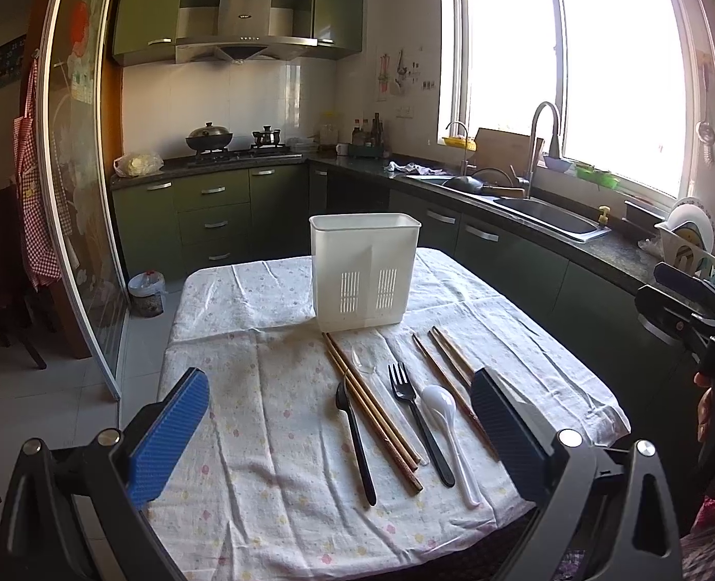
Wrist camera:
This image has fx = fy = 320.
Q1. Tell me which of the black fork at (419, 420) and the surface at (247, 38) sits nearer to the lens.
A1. That would be the black fork at (419, 420).

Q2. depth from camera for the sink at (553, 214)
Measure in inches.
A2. I'd estimate 41.4 inches.

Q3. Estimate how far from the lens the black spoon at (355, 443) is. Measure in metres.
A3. It's 0.289 metres away.

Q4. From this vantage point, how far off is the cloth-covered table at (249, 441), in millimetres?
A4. About 283 millimetres.

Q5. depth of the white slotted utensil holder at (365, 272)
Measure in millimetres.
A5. Around 423 millimetres.

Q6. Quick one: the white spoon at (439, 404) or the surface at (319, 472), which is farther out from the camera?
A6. The white spoon at (439, 404) sits farther back.

